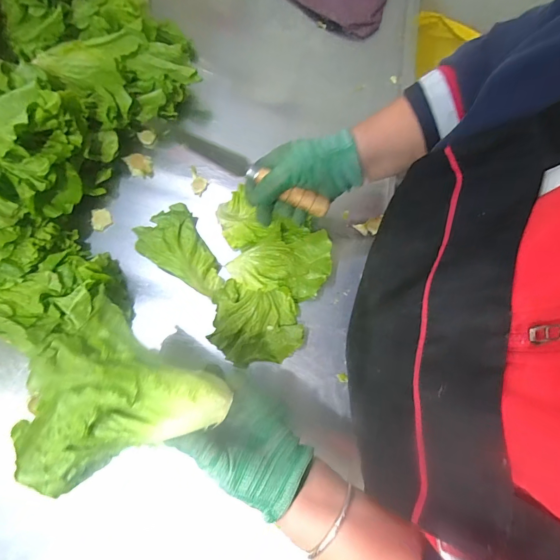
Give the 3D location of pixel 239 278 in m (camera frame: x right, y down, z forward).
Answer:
(-0.049, -0.002, 0.429)

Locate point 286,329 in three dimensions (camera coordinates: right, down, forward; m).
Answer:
(0.008, 0.060, 0.435)

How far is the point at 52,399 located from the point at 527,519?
31.3 centimetres

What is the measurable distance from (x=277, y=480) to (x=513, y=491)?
17.5cm

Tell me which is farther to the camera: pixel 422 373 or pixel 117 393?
pixel 117 393

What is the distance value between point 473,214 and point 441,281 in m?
0.045

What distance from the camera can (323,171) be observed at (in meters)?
0.358

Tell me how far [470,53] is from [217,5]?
532 mm

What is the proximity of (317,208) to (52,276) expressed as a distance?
0.293m

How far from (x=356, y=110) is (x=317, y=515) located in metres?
0.629

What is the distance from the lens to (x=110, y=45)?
46.8 centimetres

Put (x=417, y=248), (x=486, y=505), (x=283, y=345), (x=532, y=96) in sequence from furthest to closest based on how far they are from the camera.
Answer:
(x=283, y=345) > (x=417, y=248) > (x=532, y=96) > (x=486, y=505)

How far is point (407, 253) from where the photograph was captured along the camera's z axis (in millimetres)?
262

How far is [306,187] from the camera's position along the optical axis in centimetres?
37.5

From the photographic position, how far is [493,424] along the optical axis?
0.599 ft

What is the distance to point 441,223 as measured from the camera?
23.8 cm

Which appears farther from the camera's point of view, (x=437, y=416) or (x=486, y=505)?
(x=437, y=416)

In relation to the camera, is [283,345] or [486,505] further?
[283,345]

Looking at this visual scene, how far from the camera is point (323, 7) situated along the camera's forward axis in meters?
0.553

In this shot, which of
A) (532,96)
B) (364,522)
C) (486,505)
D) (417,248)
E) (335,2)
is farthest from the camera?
(335,2)

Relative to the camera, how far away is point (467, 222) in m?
0.224

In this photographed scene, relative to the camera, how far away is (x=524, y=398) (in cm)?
17.6

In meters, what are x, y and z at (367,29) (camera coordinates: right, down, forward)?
(0.137, -0.389, 0.557)
